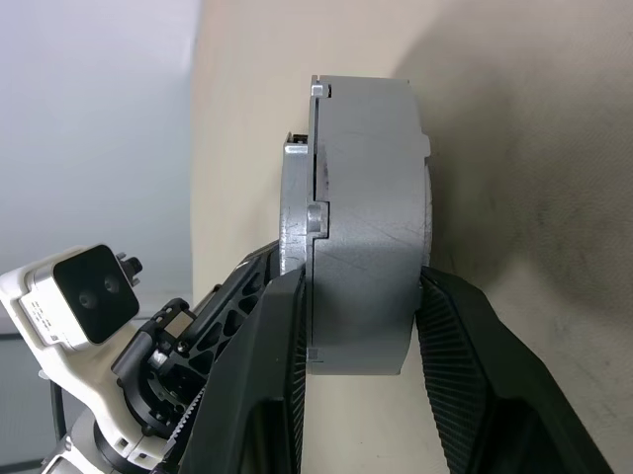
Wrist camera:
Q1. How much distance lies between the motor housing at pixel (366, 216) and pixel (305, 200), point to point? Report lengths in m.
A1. The distance from the motor housing at pixel (366, 216) to pixel (305, 200) is 0.016 metres.

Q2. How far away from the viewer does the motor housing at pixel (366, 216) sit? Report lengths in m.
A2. The photo places the motor housing at pixel (366, 216) at a depth of 0.086 metres.

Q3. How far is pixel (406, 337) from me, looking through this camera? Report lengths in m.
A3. Pixel (406, 337) appears at a camera distance of 0.091 metres.

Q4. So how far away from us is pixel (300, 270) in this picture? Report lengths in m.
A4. The estimated depth of pixel (300, 270) from the camera is 0.088 metres.

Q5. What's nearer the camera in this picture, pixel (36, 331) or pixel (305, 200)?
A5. Comparing how far pixel (36, 331) and pixel (305, 200) are from the camera, the nearer is pixel (305, 200).

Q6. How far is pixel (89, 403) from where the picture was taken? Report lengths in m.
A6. From where the picture was taken, pixel (89, 403) is about 0.168 metres away.

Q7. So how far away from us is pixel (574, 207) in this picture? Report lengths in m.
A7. The range from the camera to pixel (574, 207) is 0.089 metres.

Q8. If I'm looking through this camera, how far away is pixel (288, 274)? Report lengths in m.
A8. From the viewpoint of this photo, pixel (288, 274) is 0.087 metres away.

